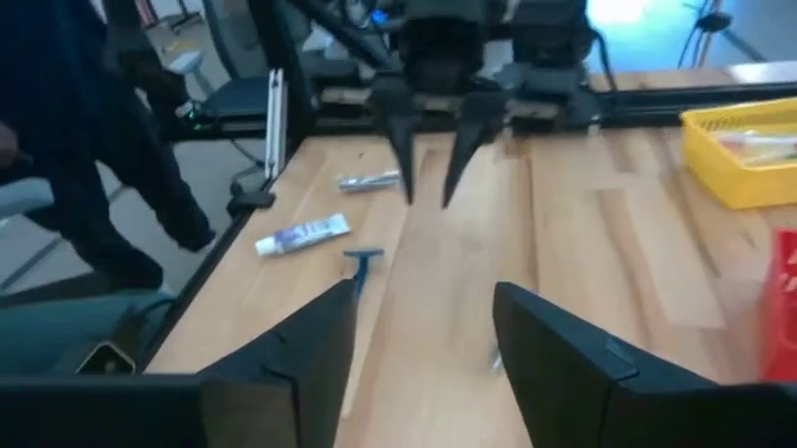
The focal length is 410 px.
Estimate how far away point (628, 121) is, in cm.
51.5
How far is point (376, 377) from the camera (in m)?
0.313
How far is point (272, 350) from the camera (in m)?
0.066
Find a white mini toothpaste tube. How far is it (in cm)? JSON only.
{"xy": [308, 234], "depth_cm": 43.3}
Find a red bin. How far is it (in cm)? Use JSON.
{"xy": [778, 300], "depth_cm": 25.8}
